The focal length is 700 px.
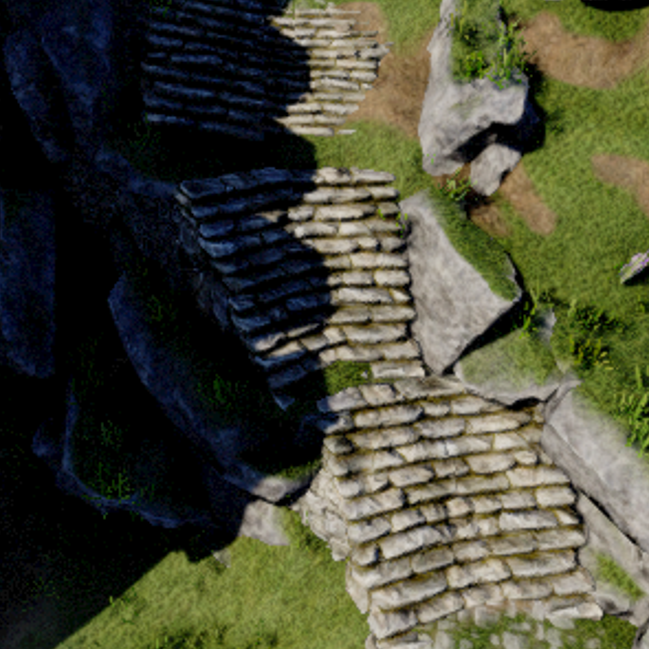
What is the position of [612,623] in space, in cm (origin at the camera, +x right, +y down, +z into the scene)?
(448, 462, 1078)

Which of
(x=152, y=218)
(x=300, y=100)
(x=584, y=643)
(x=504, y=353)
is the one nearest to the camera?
(x=584, y=643)

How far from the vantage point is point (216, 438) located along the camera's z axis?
11055 mm

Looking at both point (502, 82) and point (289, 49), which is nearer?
point (502, 82)

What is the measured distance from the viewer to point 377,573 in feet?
34.2

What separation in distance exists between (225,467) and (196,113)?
6.53m

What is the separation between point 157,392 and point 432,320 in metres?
4.83

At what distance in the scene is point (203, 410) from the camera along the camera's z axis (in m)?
11.2

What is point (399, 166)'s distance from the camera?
1313cm

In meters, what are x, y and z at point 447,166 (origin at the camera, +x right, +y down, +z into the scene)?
(2.34, -2.99, 13.16)

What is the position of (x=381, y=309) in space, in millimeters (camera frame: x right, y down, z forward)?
(1029, -284, 12356)

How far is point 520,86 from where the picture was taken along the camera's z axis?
12261 millimetres

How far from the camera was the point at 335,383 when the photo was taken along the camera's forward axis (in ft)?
38.0

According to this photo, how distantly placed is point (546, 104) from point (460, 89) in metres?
2.02

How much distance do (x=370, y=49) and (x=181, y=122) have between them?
4138 mm

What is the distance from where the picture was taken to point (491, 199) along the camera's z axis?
13.2 metres

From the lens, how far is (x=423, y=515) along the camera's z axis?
10964 millimetres

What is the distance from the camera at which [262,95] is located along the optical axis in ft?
45.0

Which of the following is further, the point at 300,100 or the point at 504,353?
the point at 300,100

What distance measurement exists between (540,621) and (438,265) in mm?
5891

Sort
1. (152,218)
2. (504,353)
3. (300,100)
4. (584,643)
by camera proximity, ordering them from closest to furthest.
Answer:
1. (584,643)
2. (504,353)
3. (152,218)
4. (300,100)

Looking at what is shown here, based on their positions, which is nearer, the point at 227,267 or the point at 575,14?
the point at 227,267

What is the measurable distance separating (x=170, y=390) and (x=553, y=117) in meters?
8.84
